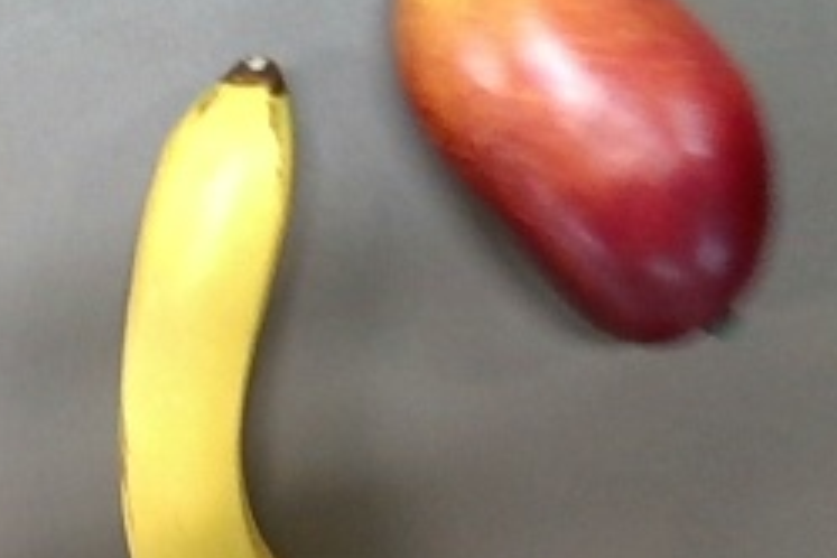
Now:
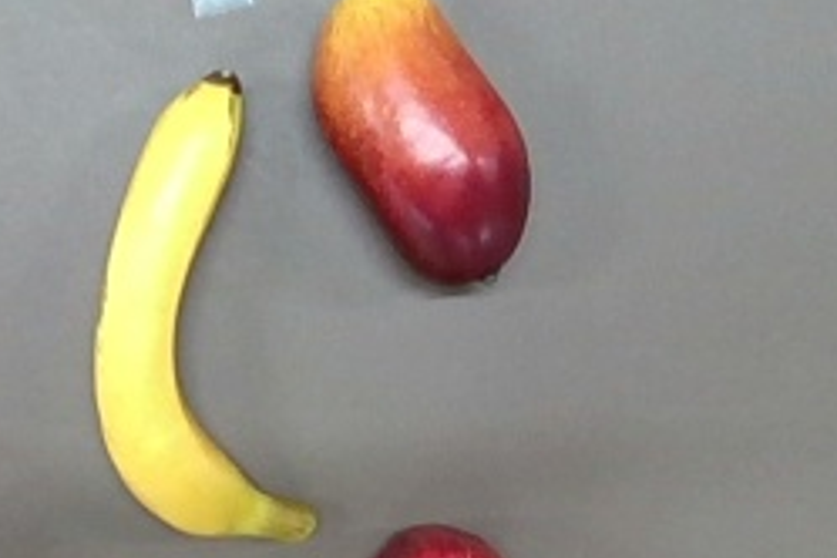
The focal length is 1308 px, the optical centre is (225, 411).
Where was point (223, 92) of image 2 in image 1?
[258, 95]
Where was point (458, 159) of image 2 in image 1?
[650, 150]
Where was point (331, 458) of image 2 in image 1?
out of view
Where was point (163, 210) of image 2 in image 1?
[191, 296]
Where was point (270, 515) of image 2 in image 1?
out of view
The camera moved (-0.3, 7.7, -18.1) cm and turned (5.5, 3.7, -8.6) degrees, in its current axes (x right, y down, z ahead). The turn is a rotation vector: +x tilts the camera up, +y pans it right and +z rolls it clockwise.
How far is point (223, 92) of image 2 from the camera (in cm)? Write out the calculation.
In image 1: (258, 95)
Lens distortion: small
With the camera's turn undone = (258, 95) rotated by (-5.5, -3.7, 8.6) degrees = (211, 227)
Disparity in y = 227 - 92 = 135 px
Pixels from centre = 227 - 411 = -184 px
Depth = (focal length × move down - pixels from centre × move ahead) / disparity = (1308 × 7.7 - (-184) × (-18.1)) / 135 = (10071.6 - 3330.4) / 135 = 6741.2 / 135 = 49.9 cm
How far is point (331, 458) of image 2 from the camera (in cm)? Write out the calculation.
In image 1: out of view, so can't triangulate
Depth ≈ 54.9 cm
